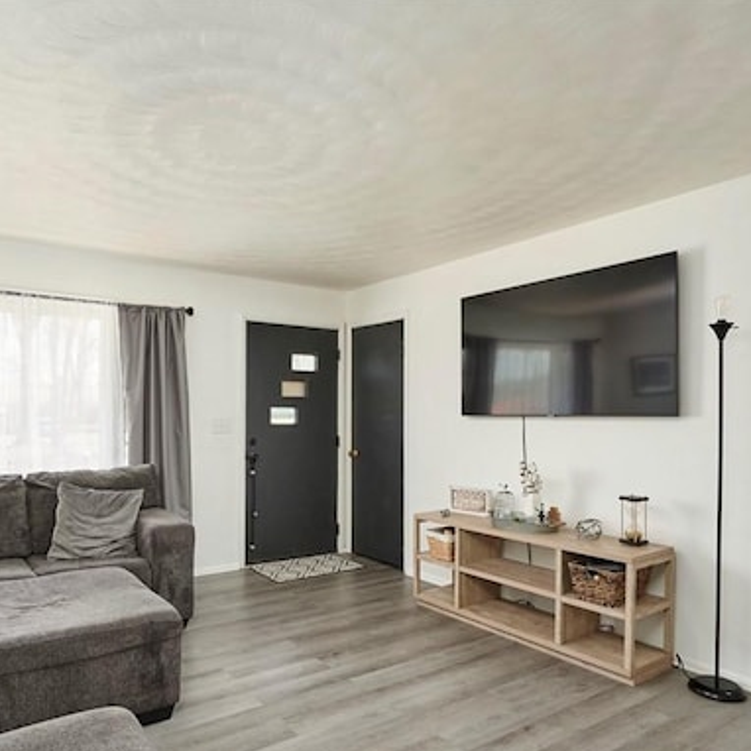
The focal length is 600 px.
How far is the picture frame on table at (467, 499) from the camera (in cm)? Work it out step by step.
Opposite edges: (449, 498), (490, 503)
Actual span ≈ 28.6 cm
Span in the image = √((490 - 449)² + (503 - 498)²) = 41 px
Distance = focal length · actual span / span in the image = 600 · 28.6 / 41 = 418.5 cm
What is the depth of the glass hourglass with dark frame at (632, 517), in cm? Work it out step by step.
Opposite edges: (634, 494), (634, 546)
Actual span ≈ 27.7 cm
Span in the image = 546 - 494 = 52 px
Distance = focal length · actual span / span in the image = 600 · 27.7 / 52 = 319.6 cm
